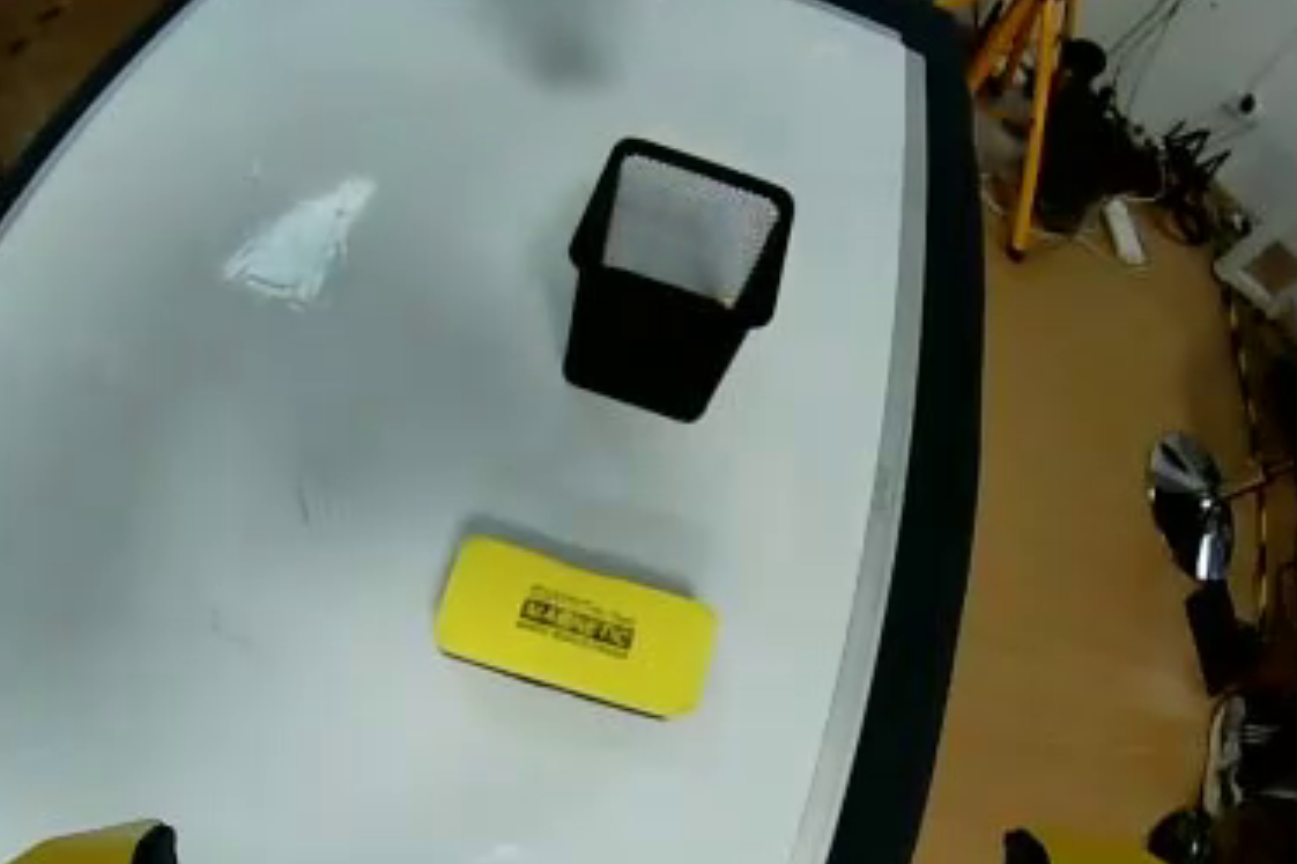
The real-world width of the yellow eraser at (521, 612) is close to 4.7 cm.
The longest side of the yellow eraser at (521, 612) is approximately 11.0 cm.
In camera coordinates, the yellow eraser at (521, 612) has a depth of 28.7 cm.
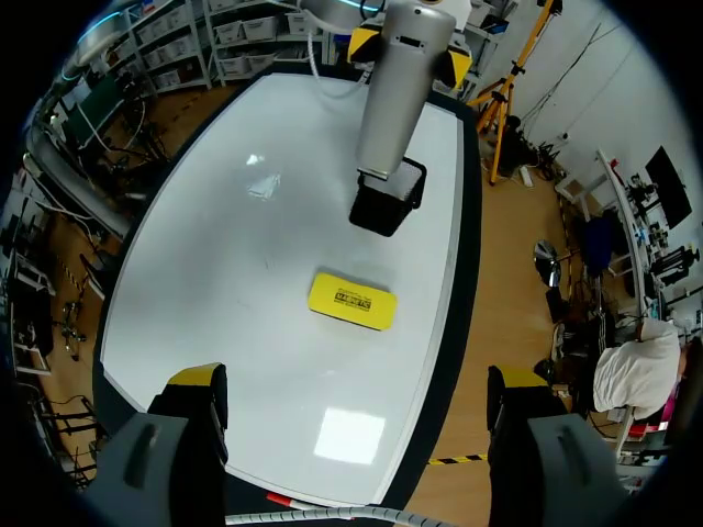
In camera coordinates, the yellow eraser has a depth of 28.7 cm.
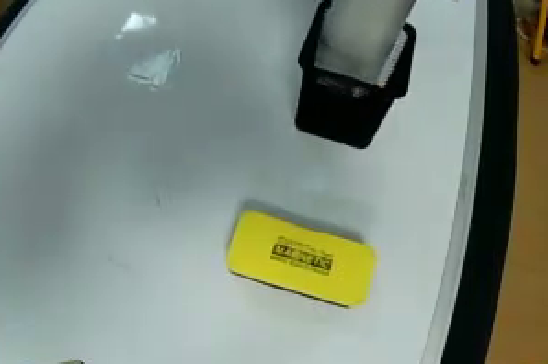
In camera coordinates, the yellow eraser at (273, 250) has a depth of 28.7 cm.
